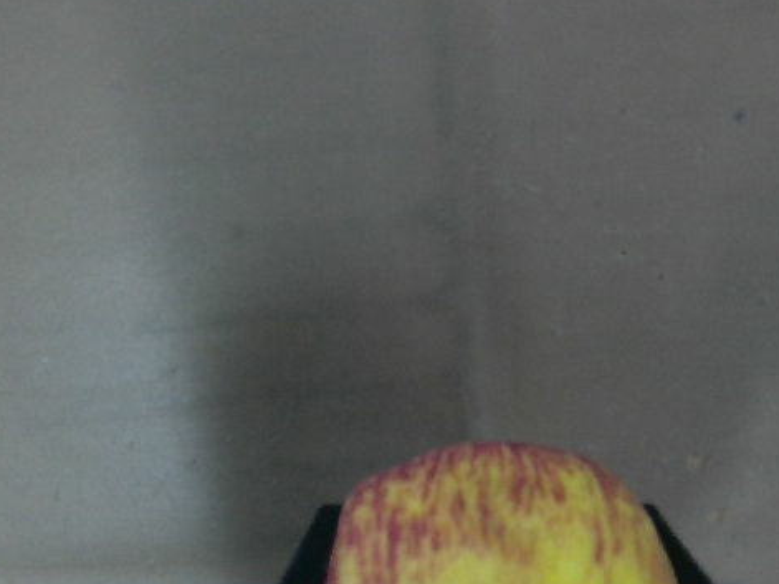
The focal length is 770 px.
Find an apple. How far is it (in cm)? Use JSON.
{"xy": [498, 568], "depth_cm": 10.4}
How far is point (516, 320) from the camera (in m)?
0.155
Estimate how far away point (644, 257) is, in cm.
14.9
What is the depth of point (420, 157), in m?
0.151
